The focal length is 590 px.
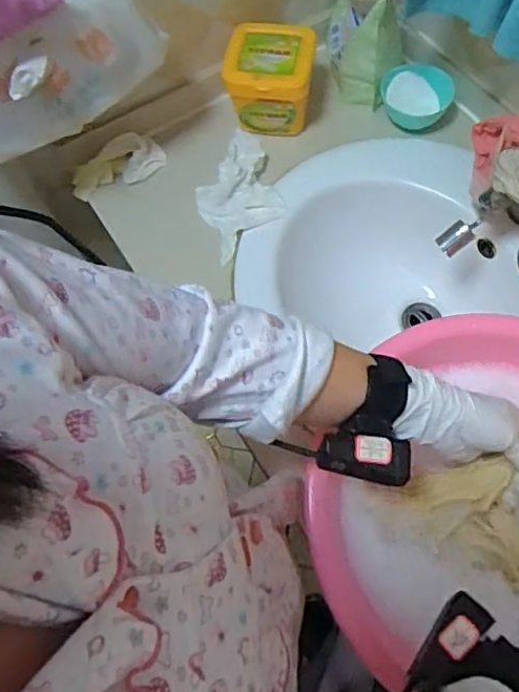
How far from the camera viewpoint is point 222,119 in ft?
2.854

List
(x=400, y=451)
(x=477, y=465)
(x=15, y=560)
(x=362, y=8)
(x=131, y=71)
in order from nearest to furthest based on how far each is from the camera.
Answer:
1. (x=15, y=560)
2. (x=400, y=451)
3. (x=477, y=465)
4. (x=131, y=71)
5. (x=362, y=8)

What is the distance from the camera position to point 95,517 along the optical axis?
252 millimetres

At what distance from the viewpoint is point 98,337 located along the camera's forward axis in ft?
1.081

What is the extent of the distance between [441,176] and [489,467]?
406 mm

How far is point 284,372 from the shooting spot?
1.410 ft

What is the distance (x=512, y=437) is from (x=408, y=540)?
0.468 ft

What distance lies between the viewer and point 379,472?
460mm

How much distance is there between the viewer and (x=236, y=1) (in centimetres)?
80.7

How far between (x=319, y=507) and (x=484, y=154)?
438mm

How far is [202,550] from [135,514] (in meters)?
0.041

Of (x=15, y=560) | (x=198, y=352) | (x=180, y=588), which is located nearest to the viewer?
(x=15, y=560)

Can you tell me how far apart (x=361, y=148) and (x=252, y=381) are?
1.615 feet

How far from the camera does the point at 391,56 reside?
0.741 meters

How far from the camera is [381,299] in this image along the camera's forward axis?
83.9 cm

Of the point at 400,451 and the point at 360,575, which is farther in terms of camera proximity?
the point at 360,575

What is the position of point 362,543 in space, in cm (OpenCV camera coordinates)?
(9.7, 17.8, 56.6)

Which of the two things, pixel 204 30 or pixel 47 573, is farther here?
pixel 204 30

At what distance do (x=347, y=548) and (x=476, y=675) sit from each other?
0.538 feet

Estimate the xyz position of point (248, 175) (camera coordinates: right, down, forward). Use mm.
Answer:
(-14, -236, 782)

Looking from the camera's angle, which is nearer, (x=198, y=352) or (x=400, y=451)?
(x=198, y=352)

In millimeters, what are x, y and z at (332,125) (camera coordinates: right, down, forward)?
(111, -334, 840)

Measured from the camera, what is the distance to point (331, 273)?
2.765 feet
